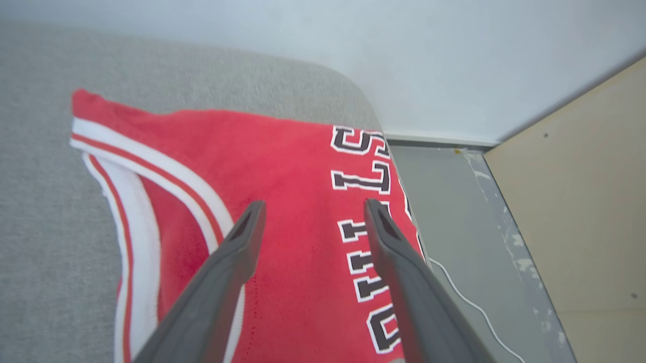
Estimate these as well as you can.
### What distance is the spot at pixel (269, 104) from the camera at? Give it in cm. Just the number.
25.9

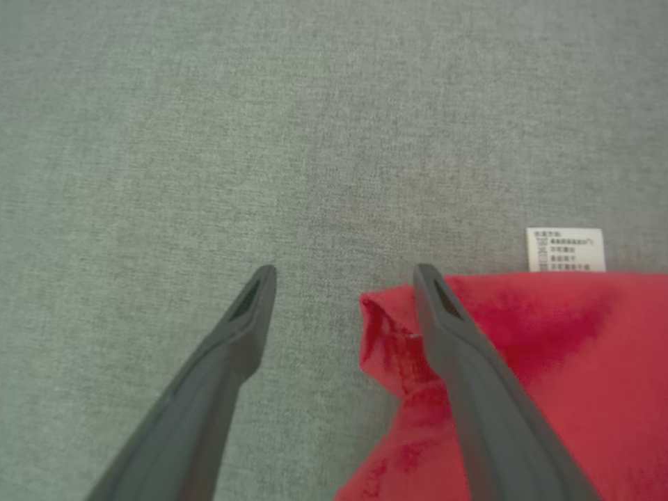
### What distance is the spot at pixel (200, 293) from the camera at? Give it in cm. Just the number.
12.4

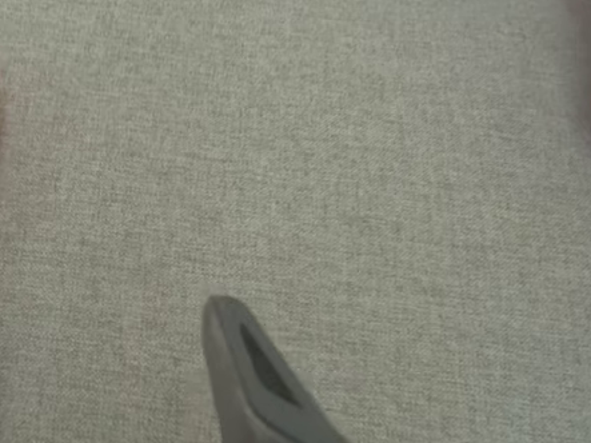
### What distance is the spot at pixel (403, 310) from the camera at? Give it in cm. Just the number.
20.2

